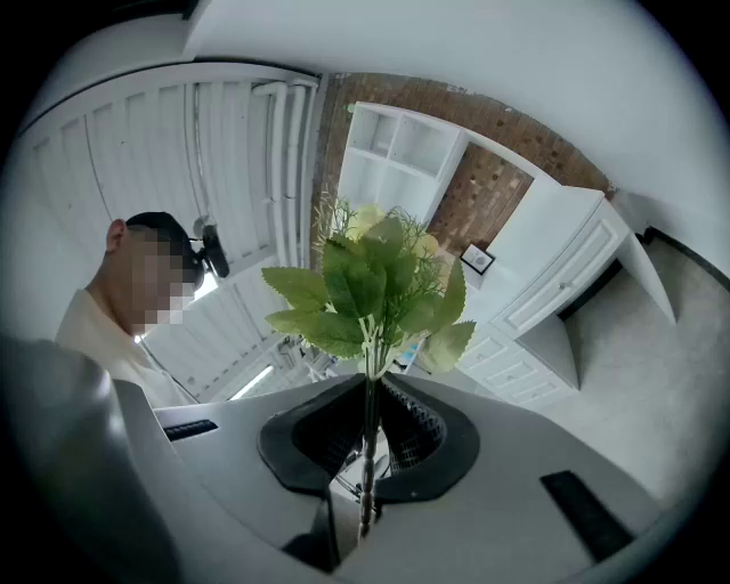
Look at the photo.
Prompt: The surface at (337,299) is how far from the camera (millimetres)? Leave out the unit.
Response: 103

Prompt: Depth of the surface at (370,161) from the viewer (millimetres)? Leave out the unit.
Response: 1088

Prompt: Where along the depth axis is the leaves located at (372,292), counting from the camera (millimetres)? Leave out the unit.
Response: 103

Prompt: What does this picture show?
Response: A fisheye view shows a gripper holding a leafy sprig by its stem, with a person in a dark cap to one side and shelves and cabinets in the room behind.

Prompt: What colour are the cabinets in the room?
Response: The cabinets are white.

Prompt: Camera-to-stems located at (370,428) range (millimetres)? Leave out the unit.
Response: 93

